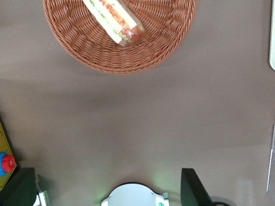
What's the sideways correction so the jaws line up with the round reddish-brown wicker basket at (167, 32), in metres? Right 0.095 m.
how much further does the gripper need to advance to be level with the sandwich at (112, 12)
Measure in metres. 0.298 m.
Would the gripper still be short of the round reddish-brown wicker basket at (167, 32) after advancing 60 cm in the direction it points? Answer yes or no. No.
